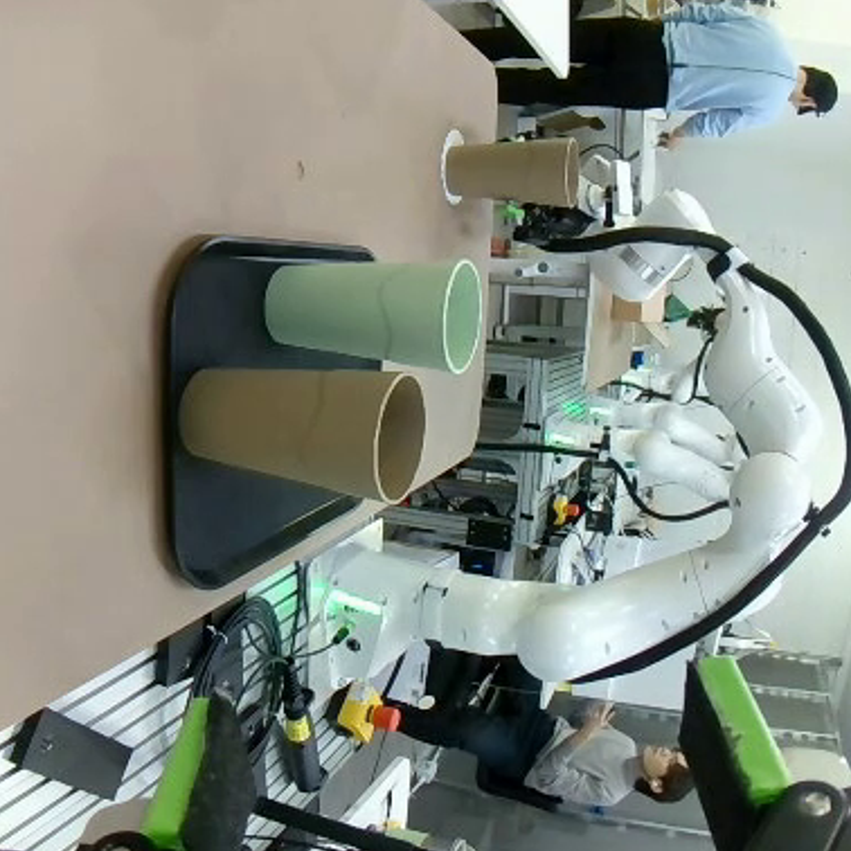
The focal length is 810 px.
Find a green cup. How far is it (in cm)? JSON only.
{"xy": [413, 314], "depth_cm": 58.1}
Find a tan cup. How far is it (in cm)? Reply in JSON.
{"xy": [332, 431], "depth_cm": 50.1}
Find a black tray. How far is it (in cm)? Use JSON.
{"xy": [233, 521], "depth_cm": 64.2}
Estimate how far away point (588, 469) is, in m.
2.724
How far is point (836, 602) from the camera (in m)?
4.695
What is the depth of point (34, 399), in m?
0.433
